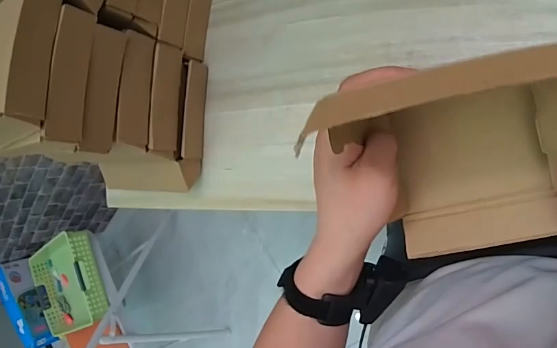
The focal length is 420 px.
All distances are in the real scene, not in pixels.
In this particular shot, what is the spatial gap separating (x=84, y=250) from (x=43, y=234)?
0.412 metres

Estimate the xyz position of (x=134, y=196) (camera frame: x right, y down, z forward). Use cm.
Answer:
(-18.4, 2.4, 51.0)

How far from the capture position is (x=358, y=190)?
28.6cm

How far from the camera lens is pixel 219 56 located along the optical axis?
449 mm

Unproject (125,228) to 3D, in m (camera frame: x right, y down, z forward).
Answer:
(-0.622, 0.194, 1.598)

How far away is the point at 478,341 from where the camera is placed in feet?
0.830

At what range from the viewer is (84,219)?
58.12 inches

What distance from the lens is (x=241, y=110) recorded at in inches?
17.08

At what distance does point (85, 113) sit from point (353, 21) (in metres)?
0.247

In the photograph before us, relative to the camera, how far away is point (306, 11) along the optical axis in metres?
0.395

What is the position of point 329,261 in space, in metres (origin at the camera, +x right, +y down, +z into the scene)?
(0.038, 0.067, 0.319)

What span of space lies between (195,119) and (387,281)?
25.3 centimetres

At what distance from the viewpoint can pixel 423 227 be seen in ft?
1.092

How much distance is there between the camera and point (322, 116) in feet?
0.738

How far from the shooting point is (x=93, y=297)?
1.037 metres
